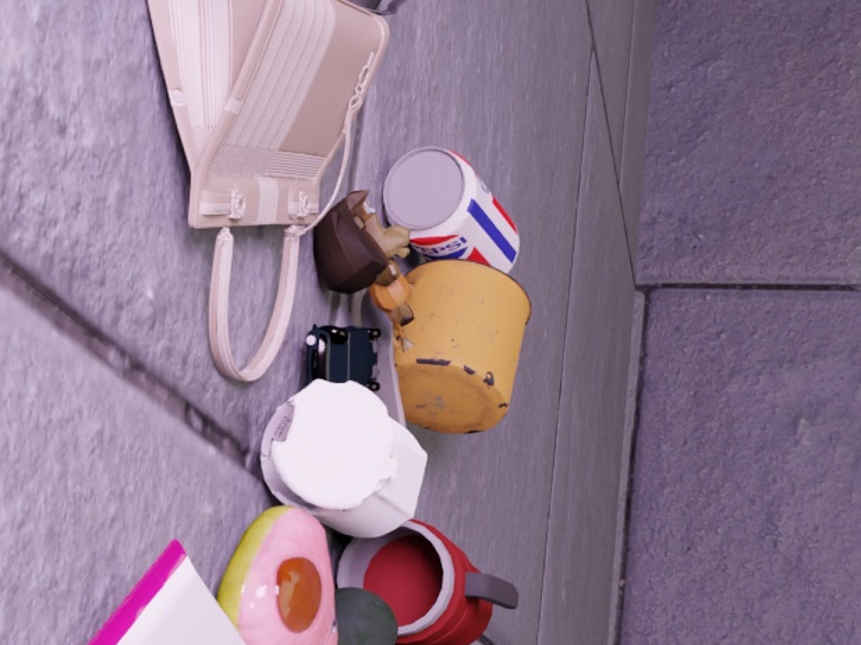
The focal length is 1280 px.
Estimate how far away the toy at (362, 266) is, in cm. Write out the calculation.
Edge pixels: (355, 190), (405, 348)
True size: about 10.2 cm
Size in pixels = sqrt((405 - 355)^2 + (348 - 190)^2) = 166 px
Distance = focal length * true size / size in pixels = 1280 * 10.2 / 166 = 78.7 cm
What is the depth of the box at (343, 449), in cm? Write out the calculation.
Edge pixels: (260, 459), (427, 459)
True size: about 9.5 cm
Size in pixels = 427 - 260 = 167 px
Distance = focal length * true size / size in pixels = 1280 * 9.5 / 167 = 72.8 cm
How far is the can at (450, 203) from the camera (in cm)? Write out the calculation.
Edge pixels: (397, 158), (509, 274)
True size: about 12.1 cm
Size in pixels = sqrt((509 - 397)^2 + (274 - 158)^2) = 161 px
Distance = focal length * true size / size in pixels = 1280 * 12.1 / 161 = 96.2 cm
